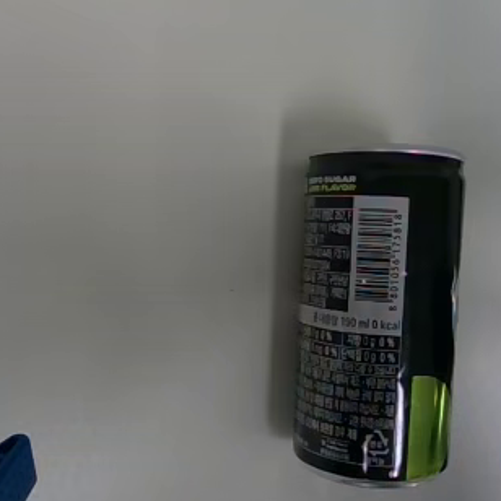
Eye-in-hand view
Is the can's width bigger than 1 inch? Yes.
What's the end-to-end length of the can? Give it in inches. About 4.1 inches.
